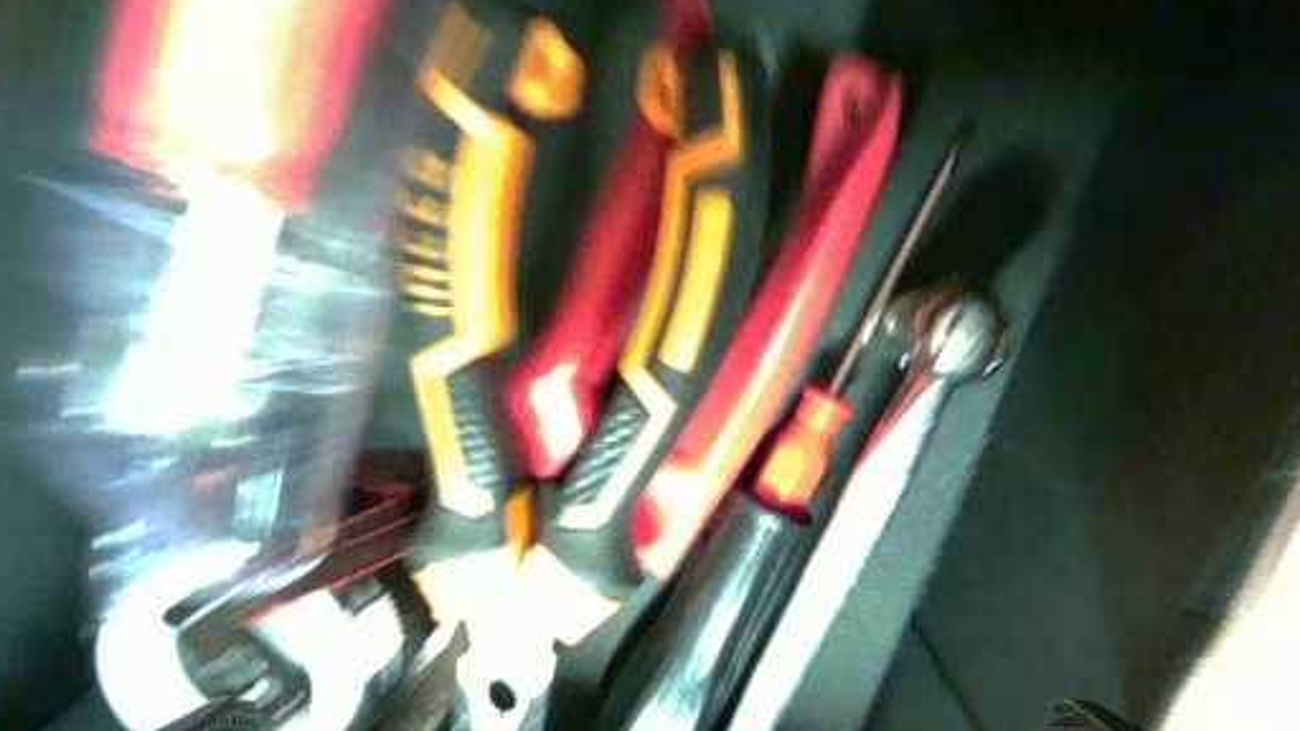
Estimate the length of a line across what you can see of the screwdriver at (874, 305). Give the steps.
Physical size: about 7.8 cm
Edge pixels: (774, 507), (965, 125)
Size in pixels = sqrt((965 - 774)^2 + (507 - 125)^2) = 427 px
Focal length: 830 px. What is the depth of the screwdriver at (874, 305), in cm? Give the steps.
Distance from the camera = focal length * physical size / size in pixels = 830 * 7.8 / 427 = 15.2 cm
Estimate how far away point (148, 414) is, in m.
0.135
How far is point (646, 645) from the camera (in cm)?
17.7
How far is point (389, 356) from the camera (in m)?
0.130
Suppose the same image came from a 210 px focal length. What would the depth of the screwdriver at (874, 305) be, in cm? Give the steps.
Distance from the camera = focal length * physical size / size in pixels = 210 * 7.8 / 427 = 3.8 cm
